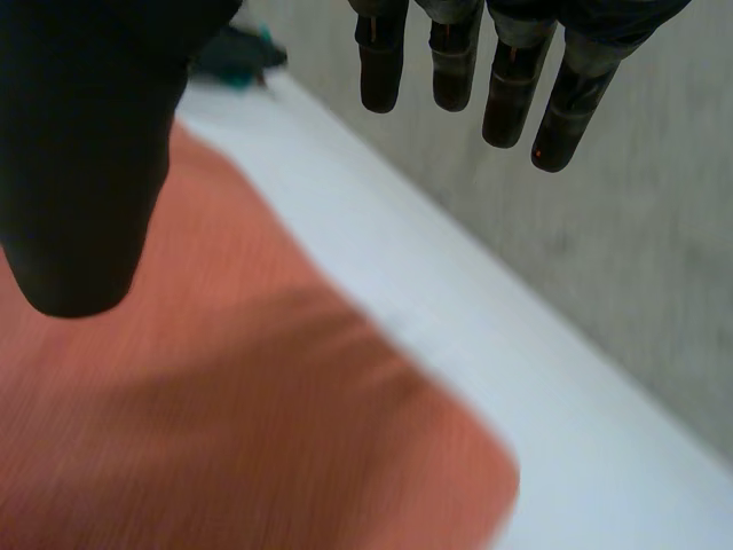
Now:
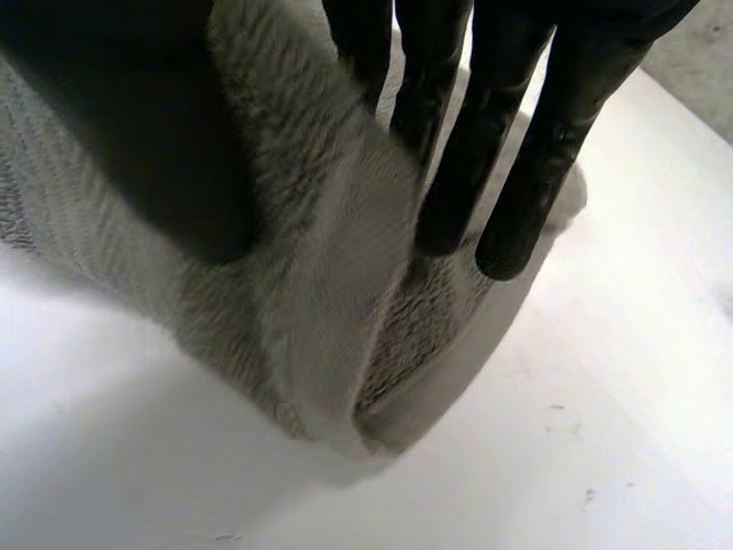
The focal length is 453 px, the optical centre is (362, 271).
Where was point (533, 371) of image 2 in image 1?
out of view
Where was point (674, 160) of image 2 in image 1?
[541, 379]
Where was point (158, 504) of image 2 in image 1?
out of view
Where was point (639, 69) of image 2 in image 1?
[505, 271]
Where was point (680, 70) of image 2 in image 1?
[540, 276]
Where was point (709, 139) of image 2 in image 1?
[574, 346]
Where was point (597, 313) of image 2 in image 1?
out of view
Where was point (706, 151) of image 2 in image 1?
[572, 362]
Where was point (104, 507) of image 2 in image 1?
out of view
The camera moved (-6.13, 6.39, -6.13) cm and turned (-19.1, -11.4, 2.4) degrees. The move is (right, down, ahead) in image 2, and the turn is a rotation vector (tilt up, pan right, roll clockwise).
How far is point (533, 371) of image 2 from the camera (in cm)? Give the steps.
Same point in image 1: out of view, so can't triangulate
Depth ~ 19.7 cm
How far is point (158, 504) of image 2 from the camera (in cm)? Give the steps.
Same point in image 1: out of view, so can't triangulate
Depth ~ 12.5 cm
